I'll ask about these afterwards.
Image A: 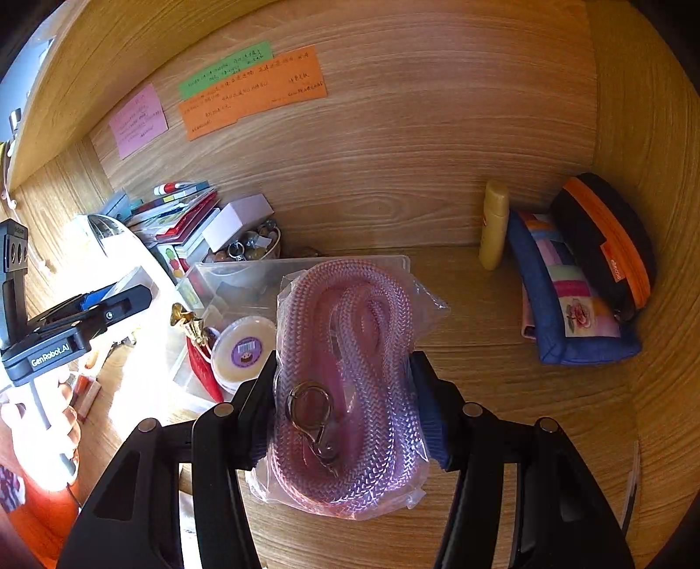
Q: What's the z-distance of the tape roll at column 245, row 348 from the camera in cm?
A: 20.1 centimeters
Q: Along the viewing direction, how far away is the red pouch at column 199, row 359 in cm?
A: 22.9 centimeters
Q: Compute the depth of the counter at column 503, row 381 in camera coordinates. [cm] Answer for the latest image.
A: 20.1 centimeters
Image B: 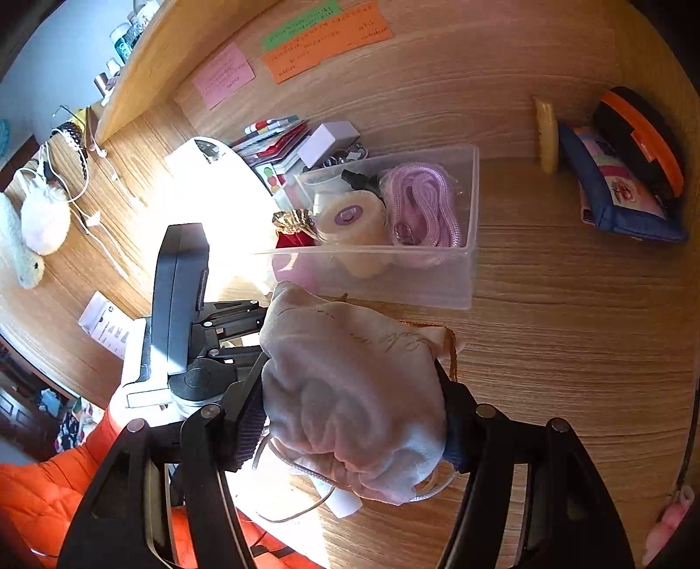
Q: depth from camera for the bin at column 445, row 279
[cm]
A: 18.5 centimeters
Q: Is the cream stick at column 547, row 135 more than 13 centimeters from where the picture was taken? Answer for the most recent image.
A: yes
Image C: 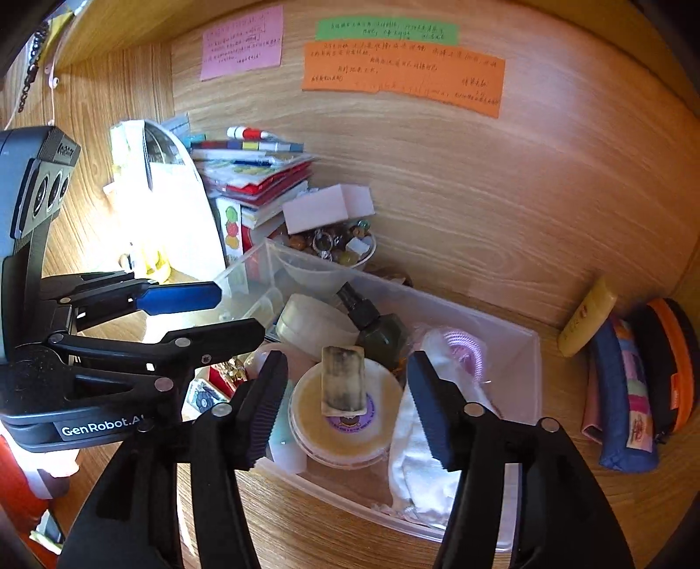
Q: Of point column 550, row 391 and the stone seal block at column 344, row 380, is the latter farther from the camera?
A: no
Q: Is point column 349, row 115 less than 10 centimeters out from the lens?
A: no
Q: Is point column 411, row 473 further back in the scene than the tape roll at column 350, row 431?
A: no
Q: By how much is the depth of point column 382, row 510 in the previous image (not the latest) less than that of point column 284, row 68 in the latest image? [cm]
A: 8.5 centimeters
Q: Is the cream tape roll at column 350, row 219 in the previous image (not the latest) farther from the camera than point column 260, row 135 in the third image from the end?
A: no
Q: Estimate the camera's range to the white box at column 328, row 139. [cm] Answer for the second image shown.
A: 33.3 centimeters
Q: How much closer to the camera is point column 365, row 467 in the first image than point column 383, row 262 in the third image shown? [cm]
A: 25.5 centimeters
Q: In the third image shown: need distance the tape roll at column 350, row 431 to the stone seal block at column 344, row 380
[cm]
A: 2.9 centimeters
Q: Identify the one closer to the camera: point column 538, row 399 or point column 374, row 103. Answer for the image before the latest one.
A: point column 538, row 399
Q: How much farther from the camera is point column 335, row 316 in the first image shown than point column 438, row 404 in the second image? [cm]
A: 3.8 centimeters
